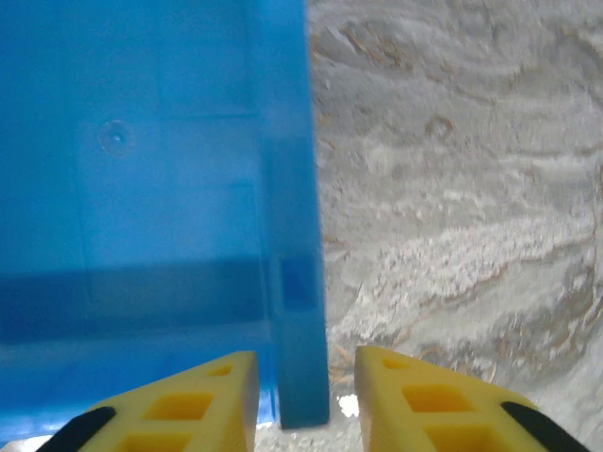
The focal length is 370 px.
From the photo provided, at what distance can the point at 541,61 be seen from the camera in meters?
0.192

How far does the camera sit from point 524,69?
19.1 cm

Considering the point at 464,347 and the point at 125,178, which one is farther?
the point at 464,347

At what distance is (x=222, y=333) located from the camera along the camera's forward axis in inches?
7.23

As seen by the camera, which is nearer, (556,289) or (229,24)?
(229,24)

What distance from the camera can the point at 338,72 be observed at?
18.1 cm

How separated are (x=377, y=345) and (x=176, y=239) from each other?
0.118 m

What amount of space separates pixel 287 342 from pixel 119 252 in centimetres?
13.1

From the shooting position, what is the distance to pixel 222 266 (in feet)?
0.592

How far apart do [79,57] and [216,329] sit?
0.141 meters

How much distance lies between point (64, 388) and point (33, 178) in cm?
9.5

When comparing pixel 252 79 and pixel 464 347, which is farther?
pixel 464 347

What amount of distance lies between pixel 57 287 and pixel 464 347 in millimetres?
211

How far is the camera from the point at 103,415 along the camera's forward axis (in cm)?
6.1

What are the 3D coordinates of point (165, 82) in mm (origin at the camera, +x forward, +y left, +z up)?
(169, 64, 67)

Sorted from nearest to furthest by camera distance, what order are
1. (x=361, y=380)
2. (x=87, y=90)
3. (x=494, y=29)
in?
(x=361, y=380) → (x=87, y=90) → (x=494, y=29)

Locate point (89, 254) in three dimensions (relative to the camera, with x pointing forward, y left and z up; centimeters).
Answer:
(17.3, 10.2, -1.3)

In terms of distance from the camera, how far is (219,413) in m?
0.062

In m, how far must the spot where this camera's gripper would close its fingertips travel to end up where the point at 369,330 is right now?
0.110

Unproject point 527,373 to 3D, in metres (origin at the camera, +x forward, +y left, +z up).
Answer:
(0.208, -0.128, -0.084)

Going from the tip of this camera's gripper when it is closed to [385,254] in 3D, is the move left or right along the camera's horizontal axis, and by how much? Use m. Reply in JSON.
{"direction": "right", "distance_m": 0.042}

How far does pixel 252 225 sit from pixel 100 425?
0.125 metres

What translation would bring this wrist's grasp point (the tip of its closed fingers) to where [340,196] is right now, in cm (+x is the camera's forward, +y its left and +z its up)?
(9.3, -1.8, 5.1)

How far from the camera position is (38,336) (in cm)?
17.5

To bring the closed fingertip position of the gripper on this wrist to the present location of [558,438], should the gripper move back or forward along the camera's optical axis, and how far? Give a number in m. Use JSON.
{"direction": "back", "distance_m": 0.040}

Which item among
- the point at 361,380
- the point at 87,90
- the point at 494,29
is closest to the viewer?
the point at 361,380

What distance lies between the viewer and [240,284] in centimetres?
18.2
